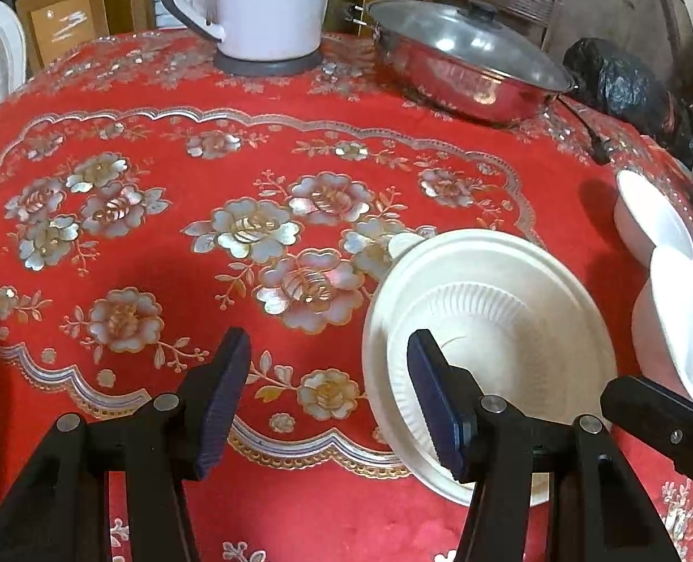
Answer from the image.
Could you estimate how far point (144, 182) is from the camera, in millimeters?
229mm
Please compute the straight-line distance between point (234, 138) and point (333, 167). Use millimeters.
91mm
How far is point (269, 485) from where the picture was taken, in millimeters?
143mm
